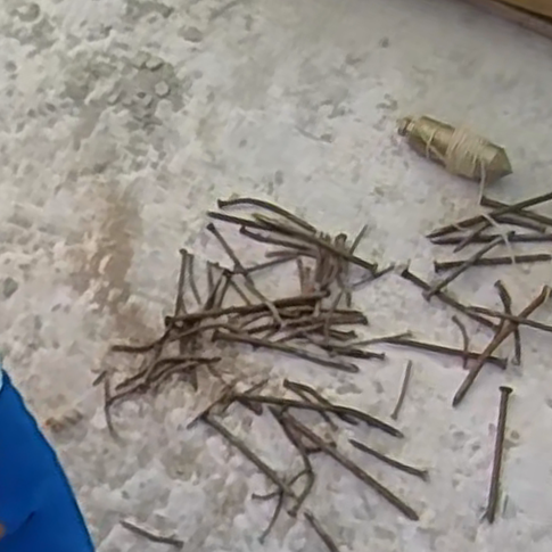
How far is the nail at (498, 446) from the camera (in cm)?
44.9
